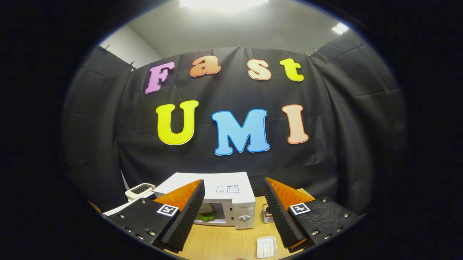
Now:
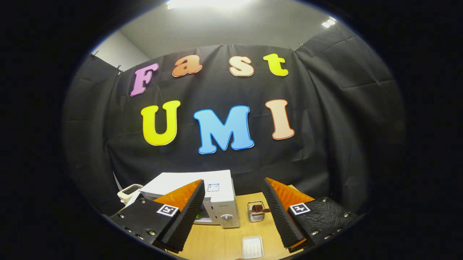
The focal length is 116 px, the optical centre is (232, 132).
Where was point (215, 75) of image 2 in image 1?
[233, 77]
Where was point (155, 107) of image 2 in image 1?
[172, 106]
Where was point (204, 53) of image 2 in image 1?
[222, 55]
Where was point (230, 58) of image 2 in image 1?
[248, 61]
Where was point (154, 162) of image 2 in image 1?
[168, 161]
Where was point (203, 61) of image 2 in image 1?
[221, 62]
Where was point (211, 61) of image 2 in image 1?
[229, 63]
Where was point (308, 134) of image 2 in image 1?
[320, 139]
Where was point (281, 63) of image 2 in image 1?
[297, 68]
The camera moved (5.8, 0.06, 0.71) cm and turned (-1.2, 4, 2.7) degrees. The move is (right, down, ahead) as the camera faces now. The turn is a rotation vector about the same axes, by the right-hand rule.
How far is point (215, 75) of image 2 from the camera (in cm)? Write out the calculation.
In image 1: (233, 77)
Lens distortion: too large to triangulate
Depth ~ 69.8 cm
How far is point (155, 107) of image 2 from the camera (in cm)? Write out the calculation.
In image 1: (172, 106)
Lens distortion: too large to triangulate
Depth ~ 62.3 cm
